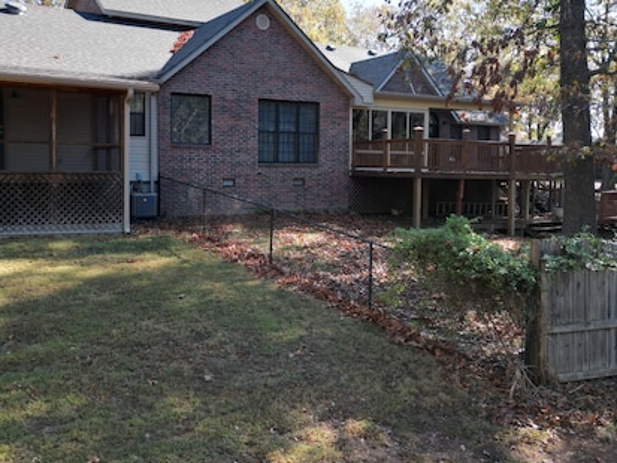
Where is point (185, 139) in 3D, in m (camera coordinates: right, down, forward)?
(-3.13, -2.35, 14.70)

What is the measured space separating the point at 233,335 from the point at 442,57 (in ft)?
22.3

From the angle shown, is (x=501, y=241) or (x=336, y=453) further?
(x=501, y=241)

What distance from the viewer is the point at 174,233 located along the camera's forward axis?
12.5 m

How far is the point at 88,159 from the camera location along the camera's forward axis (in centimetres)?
1476

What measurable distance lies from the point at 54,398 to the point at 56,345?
3.92ft

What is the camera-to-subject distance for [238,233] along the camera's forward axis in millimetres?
12683

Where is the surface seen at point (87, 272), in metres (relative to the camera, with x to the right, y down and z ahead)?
(-3.28, 0.61, 8.57)

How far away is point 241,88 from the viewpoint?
15.2 metres

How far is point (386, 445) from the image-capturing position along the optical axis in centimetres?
429

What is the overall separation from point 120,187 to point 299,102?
6.02 m

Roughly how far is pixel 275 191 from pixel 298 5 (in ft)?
81.1

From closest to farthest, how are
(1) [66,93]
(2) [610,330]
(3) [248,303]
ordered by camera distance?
(2) [610,330]
(3) [248,303]
(1) [66,93]

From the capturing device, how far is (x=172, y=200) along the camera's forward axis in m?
14.5

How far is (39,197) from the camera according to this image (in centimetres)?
1184

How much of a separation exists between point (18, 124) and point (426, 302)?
11.0 m

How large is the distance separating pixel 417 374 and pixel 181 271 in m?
4.48

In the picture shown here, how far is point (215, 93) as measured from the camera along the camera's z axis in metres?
14.9

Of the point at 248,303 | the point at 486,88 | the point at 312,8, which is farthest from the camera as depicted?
the point at 312,8

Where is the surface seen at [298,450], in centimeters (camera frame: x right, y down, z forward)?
(-8, 146, 405)

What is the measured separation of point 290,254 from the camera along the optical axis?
1062 centimetres

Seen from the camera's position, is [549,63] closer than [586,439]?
No

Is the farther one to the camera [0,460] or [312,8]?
[312,8]
